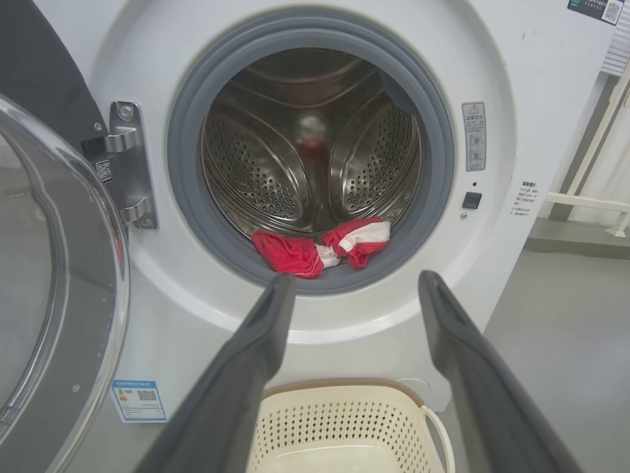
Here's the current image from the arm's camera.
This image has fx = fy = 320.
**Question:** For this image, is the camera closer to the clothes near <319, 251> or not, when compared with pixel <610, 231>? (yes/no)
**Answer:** Yes.

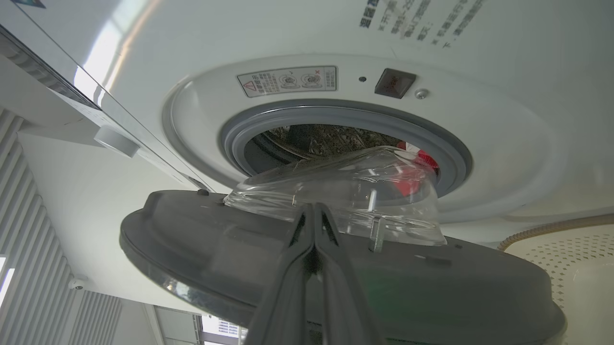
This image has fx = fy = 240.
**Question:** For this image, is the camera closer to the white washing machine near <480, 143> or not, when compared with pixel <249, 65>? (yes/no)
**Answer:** No.

